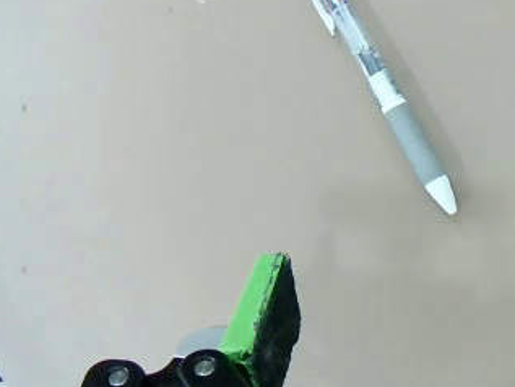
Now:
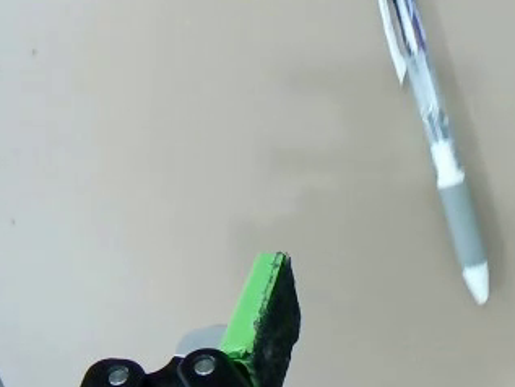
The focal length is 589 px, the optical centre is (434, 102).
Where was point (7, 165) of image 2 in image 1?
[13, 216]
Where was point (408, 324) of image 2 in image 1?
[390, 261]
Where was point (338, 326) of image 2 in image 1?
[326, 281]
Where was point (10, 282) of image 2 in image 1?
[29, 330]
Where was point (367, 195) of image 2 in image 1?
[325, 145]
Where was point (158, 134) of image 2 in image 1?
[138, 144]
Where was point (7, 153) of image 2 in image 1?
[12, 205]
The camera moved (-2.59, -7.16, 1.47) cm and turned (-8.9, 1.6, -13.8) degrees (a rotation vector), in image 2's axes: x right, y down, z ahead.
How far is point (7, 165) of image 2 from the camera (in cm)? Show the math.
Same point in image 1: (13, 216)
Lens distortion: too large to triangulate
Estimated depth ≈ 26.0 cm
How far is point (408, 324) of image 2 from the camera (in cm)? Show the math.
Same point in image 1: (390, 261)
Lens distortion: too large to triangulate
Estimated depth ≈ 23.9 cm
